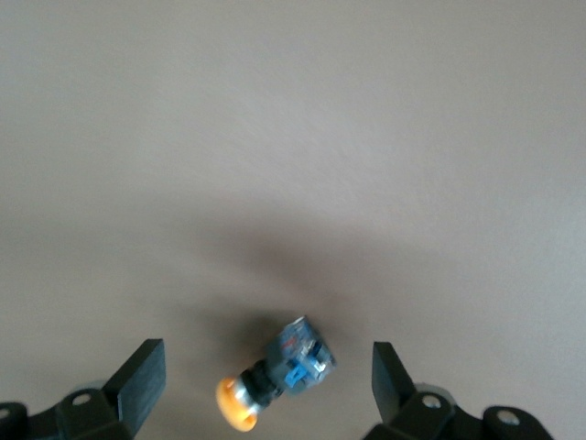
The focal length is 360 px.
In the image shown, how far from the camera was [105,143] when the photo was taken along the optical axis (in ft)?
0.85

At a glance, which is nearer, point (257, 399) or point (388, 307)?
point (257, 399)

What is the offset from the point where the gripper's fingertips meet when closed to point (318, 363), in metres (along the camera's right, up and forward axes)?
(0.026, -0.033, 0.068)

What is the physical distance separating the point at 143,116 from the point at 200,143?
0.05m

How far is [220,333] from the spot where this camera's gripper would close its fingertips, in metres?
0.12

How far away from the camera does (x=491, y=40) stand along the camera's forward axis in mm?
248

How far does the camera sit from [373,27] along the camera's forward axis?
0.813 feet

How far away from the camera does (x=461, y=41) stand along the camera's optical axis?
24.8 cm

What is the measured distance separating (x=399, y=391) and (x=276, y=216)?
166mm

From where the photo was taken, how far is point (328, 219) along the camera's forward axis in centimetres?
26.2

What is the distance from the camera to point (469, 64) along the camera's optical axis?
0.820ft

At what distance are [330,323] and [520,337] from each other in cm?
14.7

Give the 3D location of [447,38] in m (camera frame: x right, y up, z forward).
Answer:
(0.107, 0.130, 0.248)

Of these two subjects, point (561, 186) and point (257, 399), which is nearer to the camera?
point (257, 399)

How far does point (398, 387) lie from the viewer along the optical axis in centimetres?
11.4

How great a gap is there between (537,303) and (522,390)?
7.0 centimetres

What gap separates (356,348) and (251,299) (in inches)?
3.52

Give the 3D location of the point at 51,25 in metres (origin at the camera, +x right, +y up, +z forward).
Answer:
(-0.173, 0.139, 0.250)

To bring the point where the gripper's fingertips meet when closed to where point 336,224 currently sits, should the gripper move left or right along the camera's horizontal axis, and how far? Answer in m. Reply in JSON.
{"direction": "right", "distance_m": 0.041}

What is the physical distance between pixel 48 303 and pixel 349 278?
0.23 m

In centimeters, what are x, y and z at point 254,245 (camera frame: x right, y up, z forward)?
(-3.1, -1.8, 26.4)

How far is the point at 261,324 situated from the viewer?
27.0 centimetres

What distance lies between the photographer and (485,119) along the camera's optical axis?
0.832ft

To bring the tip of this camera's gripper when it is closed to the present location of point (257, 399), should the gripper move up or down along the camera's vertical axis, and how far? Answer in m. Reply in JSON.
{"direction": "down", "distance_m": 0.059}
